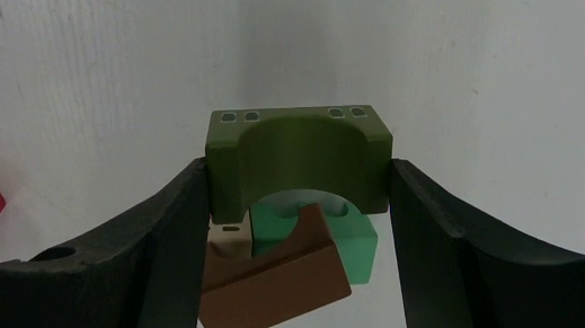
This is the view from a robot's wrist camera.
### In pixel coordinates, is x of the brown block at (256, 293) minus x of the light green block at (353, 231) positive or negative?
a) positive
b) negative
b

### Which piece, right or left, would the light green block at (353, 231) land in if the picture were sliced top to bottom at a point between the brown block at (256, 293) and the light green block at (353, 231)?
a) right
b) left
a

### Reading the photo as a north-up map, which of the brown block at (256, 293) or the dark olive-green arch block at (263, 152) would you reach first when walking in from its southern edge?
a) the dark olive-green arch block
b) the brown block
b

